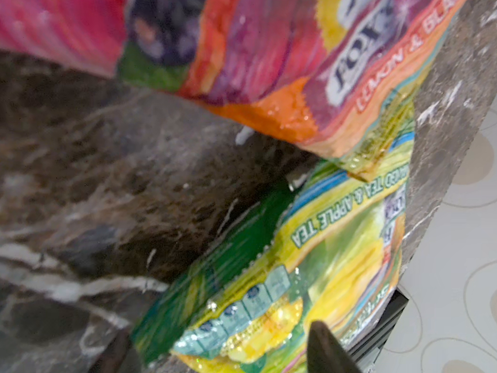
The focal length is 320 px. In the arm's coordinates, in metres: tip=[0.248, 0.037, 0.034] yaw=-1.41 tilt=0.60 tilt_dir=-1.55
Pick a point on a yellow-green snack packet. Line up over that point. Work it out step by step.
Yellow-green snack packet: at (267, 287)
Spot straight below the gripper: (216, 335)
Offset right in the picture: about 0.018 m
Offset up in the picture: about 0.009 m
Picture right, in the arm's axes = (cos(yaw), sin(yaw)) = (cos(-1.41), sin(-1.41)) = (0.160, -0.987)
Picture up, in the arm's axes = (-sin(yaw), cos(yaw)) = (0.987, 0.160)
Move = offset right * picture right + offset up * picture up = 0.018 * (0.160, -0.987) + 0.009 * (0.987, 0.160) = (0.012, -0.016) m
Target = tip + move = (0.248, 0.037) + (0.012, -0.016) = (0.260, 0.021) m
Length of the move = sqrt(0.012^2 + (-0.016)^2) = 0.02000 m
Lined up already (within 0.02 m)? 0.02000 >= 0.02, so no
